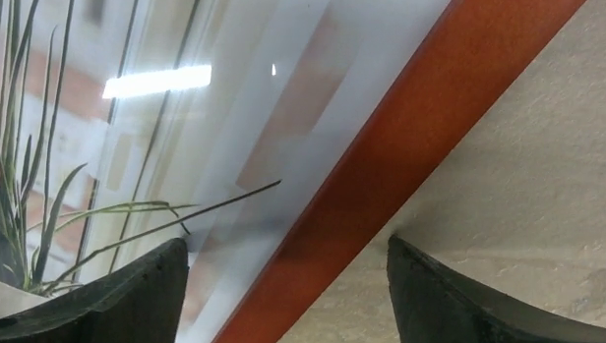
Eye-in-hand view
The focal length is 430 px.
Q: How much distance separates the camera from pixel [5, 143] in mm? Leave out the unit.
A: 140
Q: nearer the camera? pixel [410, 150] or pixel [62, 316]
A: pixel [62, 316]
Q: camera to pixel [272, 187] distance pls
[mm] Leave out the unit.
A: 137
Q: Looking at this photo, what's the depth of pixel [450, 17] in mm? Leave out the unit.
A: 96
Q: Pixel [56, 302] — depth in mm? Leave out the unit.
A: 87
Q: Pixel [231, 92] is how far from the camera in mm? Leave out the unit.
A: 115
